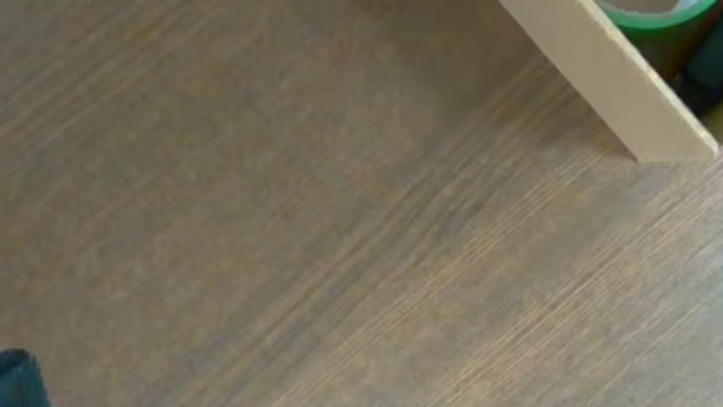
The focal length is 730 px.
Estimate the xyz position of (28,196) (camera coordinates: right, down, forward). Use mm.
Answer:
(-176, -5, 399)

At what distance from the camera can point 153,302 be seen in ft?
1.29

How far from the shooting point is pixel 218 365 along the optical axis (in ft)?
1.29

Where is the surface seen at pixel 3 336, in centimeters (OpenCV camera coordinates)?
(-18.7, 6.8, 40.3)

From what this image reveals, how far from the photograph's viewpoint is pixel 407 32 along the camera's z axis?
37.6cm

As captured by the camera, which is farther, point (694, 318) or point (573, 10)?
point (694, 318)

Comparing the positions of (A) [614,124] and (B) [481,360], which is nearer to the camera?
(A) [614,124]

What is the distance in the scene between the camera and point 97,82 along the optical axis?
39.3 cm

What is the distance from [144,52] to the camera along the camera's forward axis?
1.280 ft

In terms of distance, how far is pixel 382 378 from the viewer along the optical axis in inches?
15.12

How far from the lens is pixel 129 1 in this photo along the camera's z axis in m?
0.39

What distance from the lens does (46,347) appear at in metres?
0.40

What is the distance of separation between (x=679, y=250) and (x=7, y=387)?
34.2cm

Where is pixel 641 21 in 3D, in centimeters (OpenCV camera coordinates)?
(12.7, -8.2, 31.6)

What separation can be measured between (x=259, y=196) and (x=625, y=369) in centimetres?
20.7

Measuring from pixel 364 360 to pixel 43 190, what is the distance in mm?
192

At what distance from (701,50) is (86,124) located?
31.5cm

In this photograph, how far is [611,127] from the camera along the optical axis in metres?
0.36

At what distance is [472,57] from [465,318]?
134 millimetres

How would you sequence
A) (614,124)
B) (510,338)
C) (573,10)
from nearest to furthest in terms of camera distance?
(573,10), (614,124), (510,338)

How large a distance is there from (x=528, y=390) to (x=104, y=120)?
0.859 feet

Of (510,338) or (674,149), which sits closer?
(674,149)

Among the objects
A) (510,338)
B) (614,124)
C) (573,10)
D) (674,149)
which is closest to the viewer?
(573,10)
